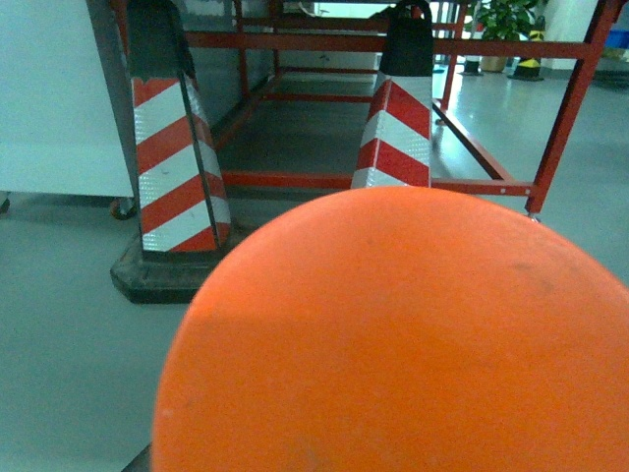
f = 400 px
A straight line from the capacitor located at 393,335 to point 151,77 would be 35.4 inches long.
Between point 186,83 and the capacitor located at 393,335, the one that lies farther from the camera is point 186,83.
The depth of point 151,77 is 31.8 inches.
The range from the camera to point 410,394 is 2.5 inches.
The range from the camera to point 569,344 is 2.7 inches.
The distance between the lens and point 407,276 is 3.0 inches.
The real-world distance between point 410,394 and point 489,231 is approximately 1.6 inches.
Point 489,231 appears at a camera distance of 3.3 inches.
